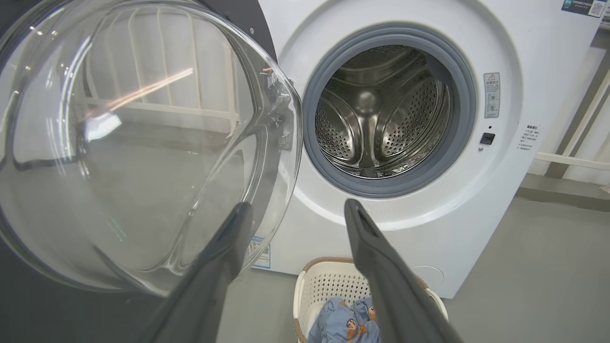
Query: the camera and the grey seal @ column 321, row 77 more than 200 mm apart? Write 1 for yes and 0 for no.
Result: 1
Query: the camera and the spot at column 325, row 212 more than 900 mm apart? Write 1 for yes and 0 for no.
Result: 0
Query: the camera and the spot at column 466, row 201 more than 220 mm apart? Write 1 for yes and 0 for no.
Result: 1
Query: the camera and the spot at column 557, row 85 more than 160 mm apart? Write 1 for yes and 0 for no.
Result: 1
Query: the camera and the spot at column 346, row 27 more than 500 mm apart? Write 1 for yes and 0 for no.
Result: 0
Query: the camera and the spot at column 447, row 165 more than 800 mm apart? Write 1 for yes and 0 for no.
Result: 0
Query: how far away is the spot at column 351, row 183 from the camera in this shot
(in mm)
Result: 507
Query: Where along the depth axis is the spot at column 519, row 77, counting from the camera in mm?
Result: 369
